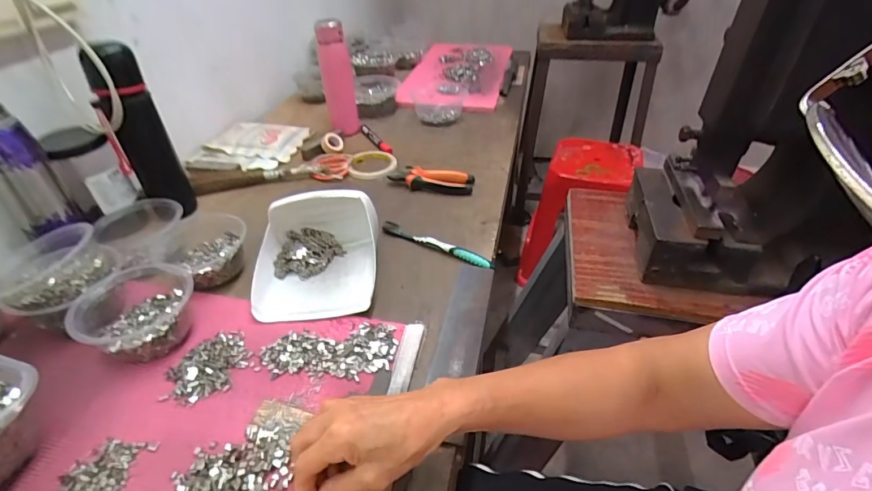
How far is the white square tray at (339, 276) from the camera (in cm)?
55.9
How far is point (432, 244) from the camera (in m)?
0.618
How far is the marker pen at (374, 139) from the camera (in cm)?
91.2
